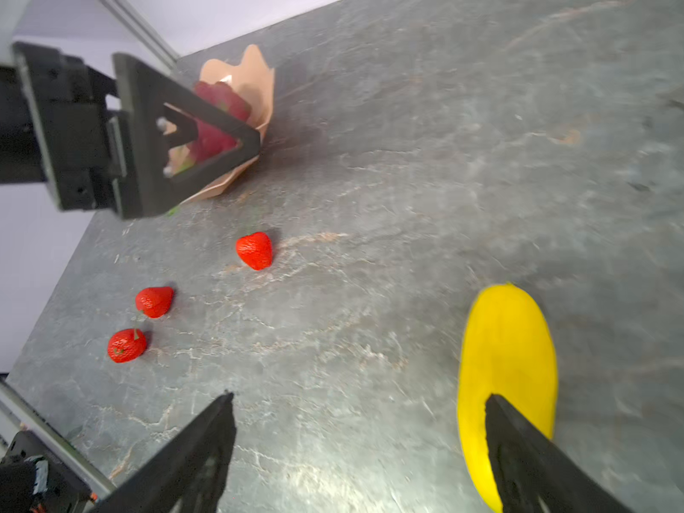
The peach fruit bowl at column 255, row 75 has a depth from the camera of 40.4 cm.
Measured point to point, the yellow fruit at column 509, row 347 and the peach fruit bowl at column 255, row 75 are 43.5 cm apart.
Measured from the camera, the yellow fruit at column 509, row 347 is 16.5 cm away.
